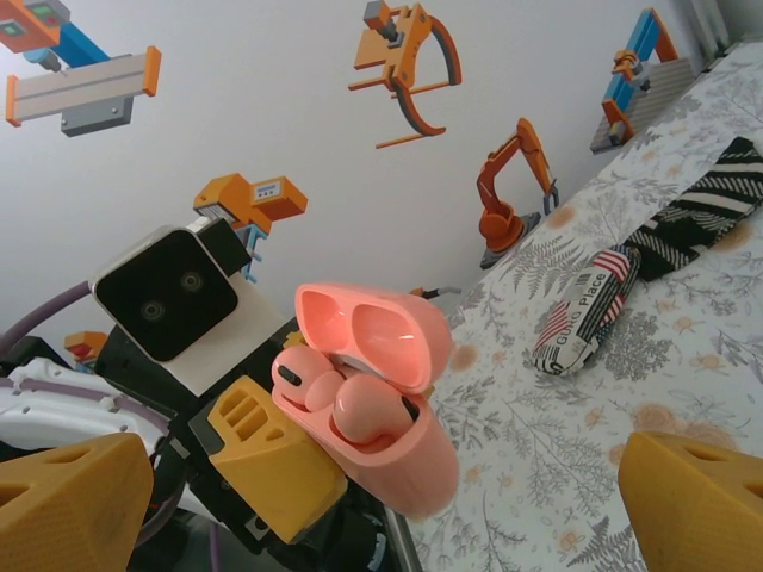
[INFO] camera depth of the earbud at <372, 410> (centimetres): 10.1
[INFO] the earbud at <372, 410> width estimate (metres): 0.017
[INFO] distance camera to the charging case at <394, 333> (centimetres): 10.8
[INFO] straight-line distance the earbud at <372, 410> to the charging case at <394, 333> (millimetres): 18
